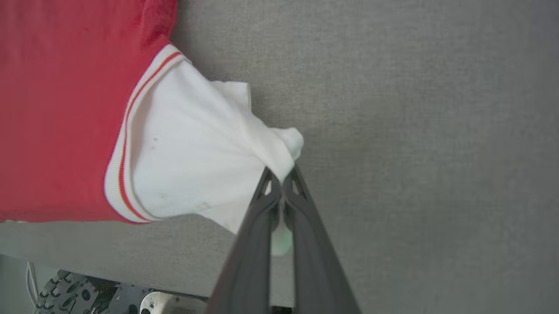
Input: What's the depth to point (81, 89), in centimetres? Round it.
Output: around 20 cm
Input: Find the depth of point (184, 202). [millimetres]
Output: around 149 mm
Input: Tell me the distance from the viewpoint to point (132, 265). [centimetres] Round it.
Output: around 20 cm
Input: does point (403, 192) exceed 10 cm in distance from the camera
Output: yes
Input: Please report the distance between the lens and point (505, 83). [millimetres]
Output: around 156 mm
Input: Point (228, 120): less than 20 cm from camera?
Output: yes
